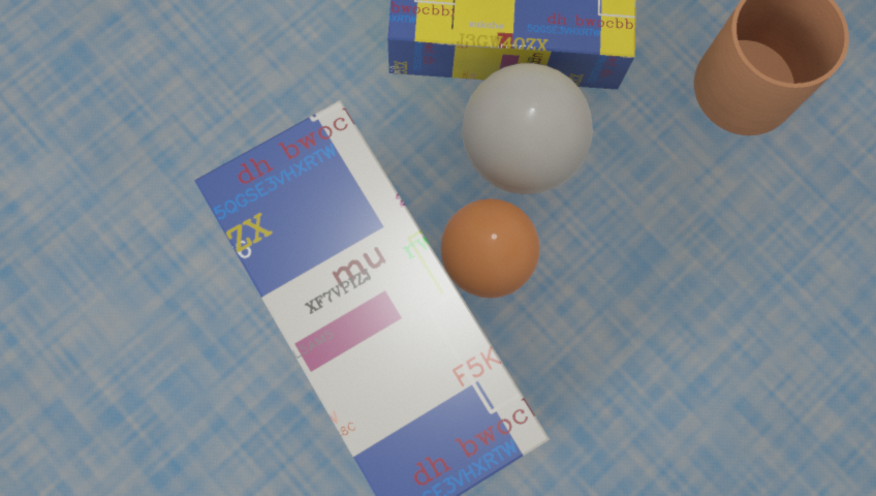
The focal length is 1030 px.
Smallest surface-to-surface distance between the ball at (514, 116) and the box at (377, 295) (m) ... 0.046
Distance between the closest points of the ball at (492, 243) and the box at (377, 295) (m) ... 0.012
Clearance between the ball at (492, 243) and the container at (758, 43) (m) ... 0.104
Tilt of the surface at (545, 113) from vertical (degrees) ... 80
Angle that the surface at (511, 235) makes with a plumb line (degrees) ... 68
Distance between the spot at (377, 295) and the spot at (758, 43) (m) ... 0.250
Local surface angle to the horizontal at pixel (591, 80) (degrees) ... 90
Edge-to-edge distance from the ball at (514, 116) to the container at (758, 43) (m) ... 0.060
